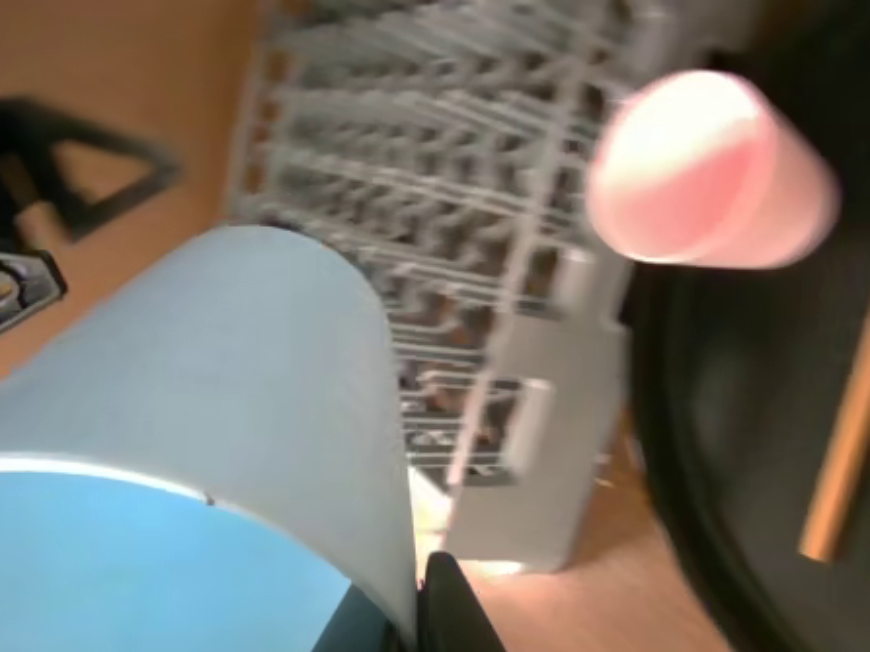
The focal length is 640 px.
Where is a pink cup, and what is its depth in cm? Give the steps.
Position in the image: (712, 194)
Edge pixels: (590, 168), (828, 168)
Apparent size = 828 - 590 = 238 px
Physical size ≈ 10.0 cm
Distance from the camera = focal length · physical size / apparent size = 640 · 10.0 / 238 = 26.9 cm
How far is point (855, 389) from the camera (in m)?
0.267
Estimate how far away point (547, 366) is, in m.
0.334
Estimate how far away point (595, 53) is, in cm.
28.9
